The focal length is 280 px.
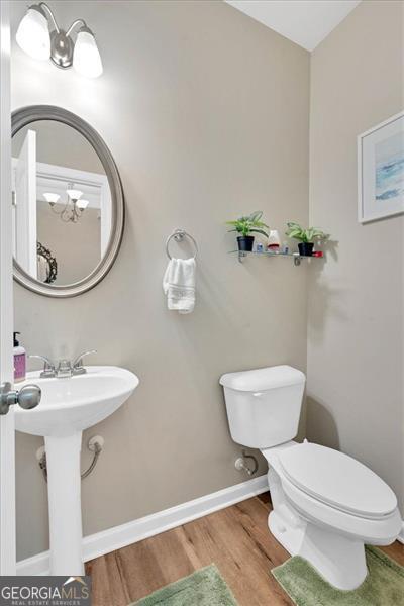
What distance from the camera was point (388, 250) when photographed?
4.56 feet

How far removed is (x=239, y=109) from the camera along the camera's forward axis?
155cm

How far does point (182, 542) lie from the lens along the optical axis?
1.31 meters

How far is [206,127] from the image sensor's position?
146 cm

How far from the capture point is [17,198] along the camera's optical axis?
109 cm

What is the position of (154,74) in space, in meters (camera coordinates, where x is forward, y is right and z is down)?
(1.33, -0.23, -1.08)

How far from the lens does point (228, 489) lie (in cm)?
156

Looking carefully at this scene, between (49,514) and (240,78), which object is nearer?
(49,514)

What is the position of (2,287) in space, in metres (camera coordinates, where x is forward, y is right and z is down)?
(0.59, -0.42, -0.03)

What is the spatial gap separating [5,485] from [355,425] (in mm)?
1593

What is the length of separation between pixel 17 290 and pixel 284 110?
1757 mm

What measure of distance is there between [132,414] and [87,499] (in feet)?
1.27

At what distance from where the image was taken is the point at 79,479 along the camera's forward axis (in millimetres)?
1040

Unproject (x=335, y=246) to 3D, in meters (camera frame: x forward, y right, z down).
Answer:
(1.66, 0.79, -0.33)

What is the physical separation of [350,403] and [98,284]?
4.83ft

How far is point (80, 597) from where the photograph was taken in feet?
2.38

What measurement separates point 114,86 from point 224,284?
1037 mm

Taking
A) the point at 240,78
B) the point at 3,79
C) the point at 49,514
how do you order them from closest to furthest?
the point at 3,79 → the point at 49,514 → the point at 240,78

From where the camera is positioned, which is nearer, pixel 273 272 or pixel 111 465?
pixel 111 465

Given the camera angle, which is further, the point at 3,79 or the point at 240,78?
the point at 240,78

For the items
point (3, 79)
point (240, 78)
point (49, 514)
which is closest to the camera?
point (3, 79)

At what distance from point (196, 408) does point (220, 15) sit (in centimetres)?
209

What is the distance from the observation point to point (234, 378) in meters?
1.45
